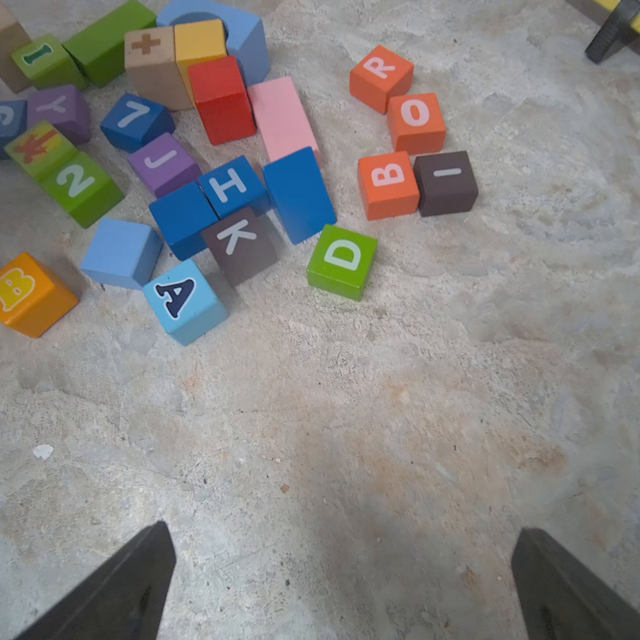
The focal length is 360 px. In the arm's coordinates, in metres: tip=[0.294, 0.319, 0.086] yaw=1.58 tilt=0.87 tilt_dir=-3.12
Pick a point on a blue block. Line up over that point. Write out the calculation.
Blue block: at (301, 201)
Spot straight below the gripper: (343, 526)
Offset right in the picture ≈ -0.026 m
Offset up in the picture ≈ 0.154 m
Picture right, in the arm's axes = (cos(yaw), sin(yaw)) = (cos(1.58), sin(1.58)) = (-0.009, 1.000)
Picture up, in the arm's axes = (-sin(yaw), cos(yaw)) = (-1.000, -0.009)
Move = offset right * picture right + offset up * picture up = -0.026 * (-0.009, 1.000) + 0.154 * (-1.000, -0.009) = (-0.154, -0.027) m
Goal = tip + move = (0.294, 0.319) + (-0.154, -0.027) = (0.140, 0.292) m
Length of the move = sqrt((-0.154)^2 + (-0.027)^2) = 0.156 m
Lined up before moving (within 0.02 m)? 0.156 >= 0.02, so no
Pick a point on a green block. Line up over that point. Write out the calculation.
Green block: at (343, 252)
Spot straight below the gripper: (343, 526)
Offset right in the picture ≈ -0.001 m
Offset up in the picture ≈ 0.125 m
Picture right, in the arm's axes = (cos(yaw), sin(yaw)) = (cos(1.58), sin(1.58)) = (-0.009, 1.000)
Picture up, in the arm's axes = (-sin(yaw), cos(yaw)) = (-1.000, -0.009)
Move = offset right * picture right + offset up * picture up = -0.001 * (-0.009, 1.000) + 0.125 * (-1.000, -0.009) = (-0.125, -0.002) m
Goal = tip + move = (0.294, 0.319) + (-0.125, -0.002) = (0.169, 0.317) m
Length of the move = sqrt((-0.125)^2 + (-0.002)^2) = 0.125 m
Lined up before moving (within 0.02 m)? 0.125 >= 0.02, so no
